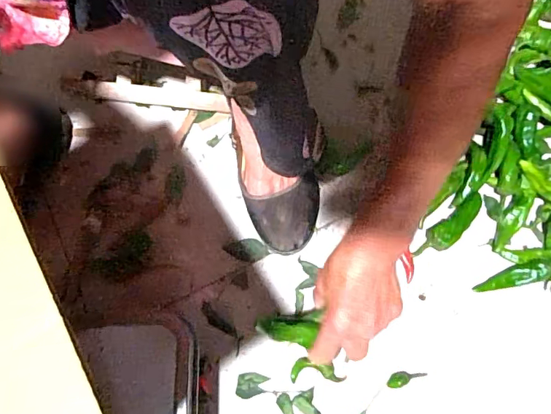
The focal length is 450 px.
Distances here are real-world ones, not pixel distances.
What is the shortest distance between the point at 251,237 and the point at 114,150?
22.1cm

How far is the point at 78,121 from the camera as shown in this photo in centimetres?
61.4

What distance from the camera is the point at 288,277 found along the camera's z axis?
0.536 meters

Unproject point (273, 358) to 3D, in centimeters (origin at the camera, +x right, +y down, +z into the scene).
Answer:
(-0.2, 16.6, 49.6)

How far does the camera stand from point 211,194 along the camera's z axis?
1.881ft

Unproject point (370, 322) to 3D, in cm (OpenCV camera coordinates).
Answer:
(8.7, 10.5, 41.4)

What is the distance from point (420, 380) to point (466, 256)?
155 mm

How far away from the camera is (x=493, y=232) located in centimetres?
54.7

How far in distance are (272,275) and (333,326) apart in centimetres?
13.3

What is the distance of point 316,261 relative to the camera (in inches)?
21.22

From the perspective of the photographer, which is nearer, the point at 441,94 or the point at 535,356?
the point at 441,94

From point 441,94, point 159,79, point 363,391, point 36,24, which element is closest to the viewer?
point 441,94

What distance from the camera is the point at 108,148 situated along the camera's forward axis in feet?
1.980

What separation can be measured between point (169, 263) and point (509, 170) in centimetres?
41.5

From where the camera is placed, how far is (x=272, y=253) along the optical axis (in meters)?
0.544

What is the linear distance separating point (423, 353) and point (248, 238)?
9.38 inches

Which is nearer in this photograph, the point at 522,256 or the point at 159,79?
the point at 522,256

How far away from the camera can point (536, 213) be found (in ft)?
1.820

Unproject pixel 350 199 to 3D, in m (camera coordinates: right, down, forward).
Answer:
(0.094, -0.010, 0.566)

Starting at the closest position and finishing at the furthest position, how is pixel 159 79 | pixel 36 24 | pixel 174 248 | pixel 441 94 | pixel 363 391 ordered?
1. pixel 441 94
2. pixel 36 24
3. pixel 363 391
4. pixel 174 248
5. pixel 159 79

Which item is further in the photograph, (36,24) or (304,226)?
(304,226)

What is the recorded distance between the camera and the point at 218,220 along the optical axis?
55.9 cm

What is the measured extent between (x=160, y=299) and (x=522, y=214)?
1.438 ft
